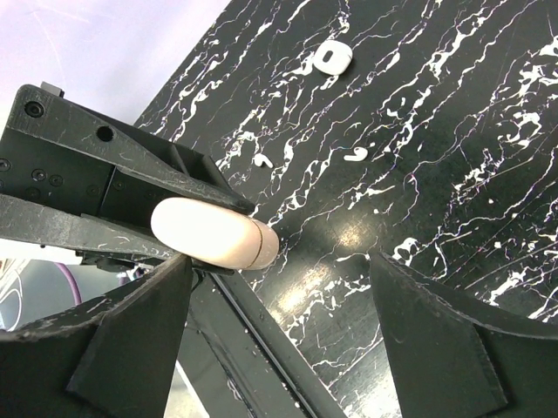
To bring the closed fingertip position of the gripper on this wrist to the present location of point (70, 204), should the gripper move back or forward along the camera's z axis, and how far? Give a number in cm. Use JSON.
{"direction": "forward", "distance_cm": 3.6}

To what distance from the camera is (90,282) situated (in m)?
0.637

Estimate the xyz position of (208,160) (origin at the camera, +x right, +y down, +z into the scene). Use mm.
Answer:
(-46, -33, 214)

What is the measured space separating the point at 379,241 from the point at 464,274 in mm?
99

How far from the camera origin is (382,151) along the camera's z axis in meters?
0.442

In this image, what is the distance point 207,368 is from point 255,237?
0.417 m

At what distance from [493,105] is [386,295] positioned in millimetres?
376

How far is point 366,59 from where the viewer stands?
0.480m

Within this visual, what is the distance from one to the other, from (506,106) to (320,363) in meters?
0.376

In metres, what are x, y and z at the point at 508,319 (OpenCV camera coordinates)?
(0.050, 0.024, 0.075)

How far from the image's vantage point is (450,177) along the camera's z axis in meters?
0.400

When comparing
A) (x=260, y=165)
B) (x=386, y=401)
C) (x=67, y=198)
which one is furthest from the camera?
(x=260, y=165)

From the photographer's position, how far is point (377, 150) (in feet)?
1.463

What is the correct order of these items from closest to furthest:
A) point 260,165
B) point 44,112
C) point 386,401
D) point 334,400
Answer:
point 44,112 → point 386,401 → point 334,400 → point 260,165

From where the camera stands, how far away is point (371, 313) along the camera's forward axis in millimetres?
407

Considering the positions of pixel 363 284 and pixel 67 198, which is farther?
pixel 363 284

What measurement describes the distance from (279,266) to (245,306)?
7.8 cm

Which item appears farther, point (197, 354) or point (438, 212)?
point (197, 354)

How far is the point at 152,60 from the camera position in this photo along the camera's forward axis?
0.653 metres

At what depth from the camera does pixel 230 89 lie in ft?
1.904

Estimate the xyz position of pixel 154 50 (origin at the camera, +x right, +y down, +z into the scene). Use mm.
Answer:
(-242, -309, 642)

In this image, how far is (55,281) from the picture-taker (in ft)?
2.180

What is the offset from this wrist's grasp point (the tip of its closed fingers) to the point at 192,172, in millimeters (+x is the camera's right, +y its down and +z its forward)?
(-54, -44, 62)

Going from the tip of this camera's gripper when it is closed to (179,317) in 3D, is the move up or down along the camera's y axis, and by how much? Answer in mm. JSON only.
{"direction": "down", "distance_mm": 20}

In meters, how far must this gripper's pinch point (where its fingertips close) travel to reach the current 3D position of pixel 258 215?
0.357

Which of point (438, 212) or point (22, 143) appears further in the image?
point (438, 212)
